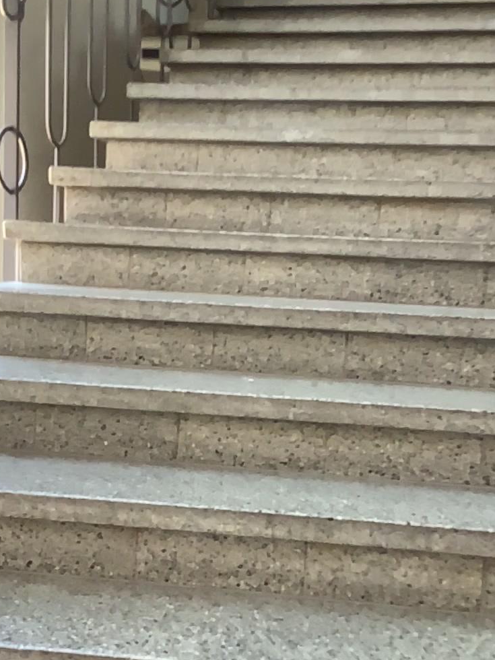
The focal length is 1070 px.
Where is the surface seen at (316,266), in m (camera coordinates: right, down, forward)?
(0.17, -0.16, 2.72)

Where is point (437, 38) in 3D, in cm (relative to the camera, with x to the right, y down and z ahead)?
(69, -106, 394)

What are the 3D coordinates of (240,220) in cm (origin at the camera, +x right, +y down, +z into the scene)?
(-2, -30, 295)

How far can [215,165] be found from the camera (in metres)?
3.26

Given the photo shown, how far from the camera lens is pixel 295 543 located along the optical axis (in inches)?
72.5

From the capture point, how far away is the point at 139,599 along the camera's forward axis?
1.81 meters

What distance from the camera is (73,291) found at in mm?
2535

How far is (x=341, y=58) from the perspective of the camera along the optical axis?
388 cm

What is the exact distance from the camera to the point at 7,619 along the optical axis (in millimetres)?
1715

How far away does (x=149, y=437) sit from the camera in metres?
2.20

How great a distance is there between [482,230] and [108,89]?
5.62ft

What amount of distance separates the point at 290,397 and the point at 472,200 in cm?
99

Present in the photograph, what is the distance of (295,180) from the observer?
123 inches

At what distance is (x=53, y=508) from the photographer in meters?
1.92
